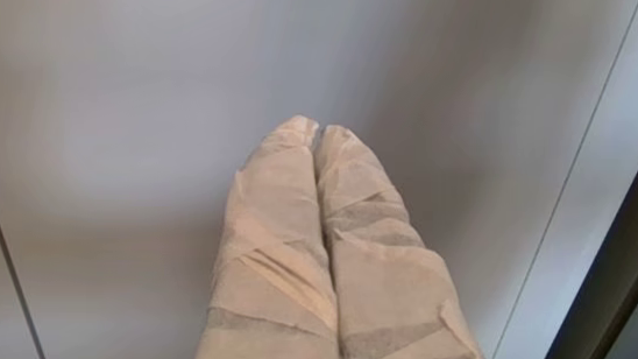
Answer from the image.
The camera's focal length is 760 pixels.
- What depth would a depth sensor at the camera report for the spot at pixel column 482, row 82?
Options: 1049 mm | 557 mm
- 557 mm
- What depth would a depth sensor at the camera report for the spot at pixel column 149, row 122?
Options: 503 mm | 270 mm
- 503 mm
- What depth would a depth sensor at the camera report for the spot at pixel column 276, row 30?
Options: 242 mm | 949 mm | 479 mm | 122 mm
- 479 mm
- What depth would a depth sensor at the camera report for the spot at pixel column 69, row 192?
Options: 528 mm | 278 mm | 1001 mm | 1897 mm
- 528 mm
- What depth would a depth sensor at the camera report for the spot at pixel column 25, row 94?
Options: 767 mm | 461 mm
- 461 mm
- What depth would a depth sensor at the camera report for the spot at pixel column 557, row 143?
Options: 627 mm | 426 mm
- 627 mm
